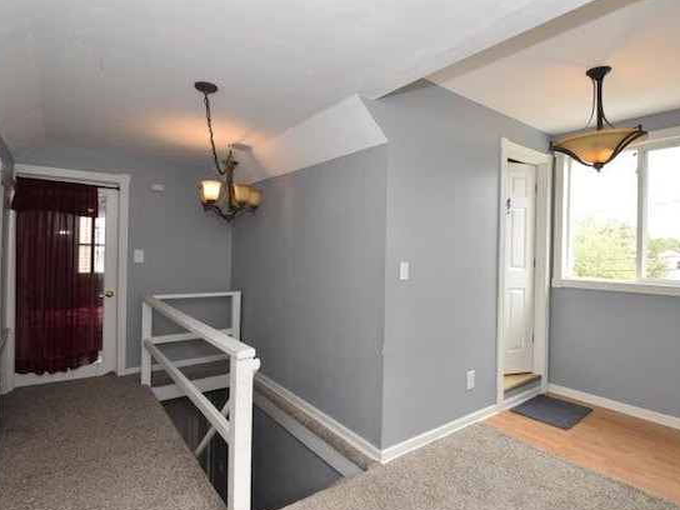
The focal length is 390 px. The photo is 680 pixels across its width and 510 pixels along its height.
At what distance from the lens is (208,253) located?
441 cm

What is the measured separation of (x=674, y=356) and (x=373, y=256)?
2.49m

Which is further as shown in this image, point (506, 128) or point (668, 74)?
point (506, 128)

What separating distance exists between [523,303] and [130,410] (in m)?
3.44

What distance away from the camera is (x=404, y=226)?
8.23 ft

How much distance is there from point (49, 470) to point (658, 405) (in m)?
4.17

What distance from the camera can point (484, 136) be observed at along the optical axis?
301cm

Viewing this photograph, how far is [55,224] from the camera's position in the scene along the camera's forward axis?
3.59 meters

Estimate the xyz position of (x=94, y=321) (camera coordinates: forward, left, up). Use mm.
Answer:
(3829, 2363, -644)

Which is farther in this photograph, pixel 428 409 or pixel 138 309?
pixel 138 309

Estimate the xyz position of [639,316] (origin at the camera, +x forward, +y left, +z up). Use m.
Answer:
(3.15, -2.41, -0.50)

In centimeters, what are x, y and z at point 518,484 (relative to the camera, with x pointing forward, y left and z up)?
(219, -99, -128)

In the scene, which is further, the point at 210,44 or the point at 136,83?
the point at 136,83

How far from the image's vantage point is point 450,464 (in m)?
2.39

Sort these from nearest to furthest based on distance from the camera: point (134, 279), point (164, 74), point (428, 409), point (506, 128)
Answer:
point (164, 74) → point (428, 409) → point (506, 128) → point (134, 279)

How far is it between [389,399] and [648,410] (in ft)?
7.39

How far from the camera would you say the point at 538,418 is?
10.1 ft

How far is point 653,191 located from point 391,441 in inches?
113

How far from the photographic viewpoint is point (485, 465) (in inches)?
93.7

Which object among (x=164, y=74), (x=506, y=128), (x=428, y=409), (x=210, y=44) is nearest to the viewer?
(x=210, y=44)

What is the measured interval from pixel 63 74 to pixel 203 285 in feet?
8.43

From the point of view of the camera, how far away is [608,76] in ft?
8.00

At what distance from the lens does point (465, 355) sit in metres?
2.90
